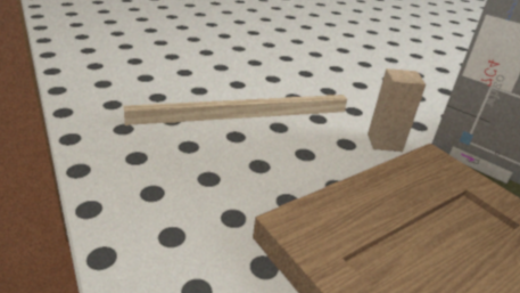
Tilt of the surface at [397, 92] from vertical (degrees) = 0
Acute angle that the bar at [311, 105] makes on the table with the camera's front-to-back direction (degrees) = 71
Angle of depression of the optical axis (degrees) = 35
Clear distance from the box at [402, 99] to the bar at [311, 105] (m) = 0.05
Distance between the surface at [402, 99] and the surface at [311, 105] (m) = 0.11
